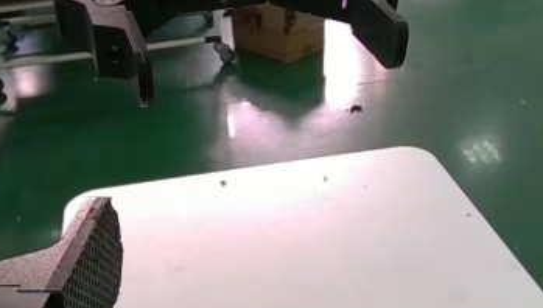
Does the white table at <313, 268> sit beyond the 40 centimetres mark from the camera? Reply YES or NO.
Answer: YES.
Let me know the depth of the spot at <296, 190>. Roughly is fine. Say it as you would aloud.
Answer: One hundred one centimetres.
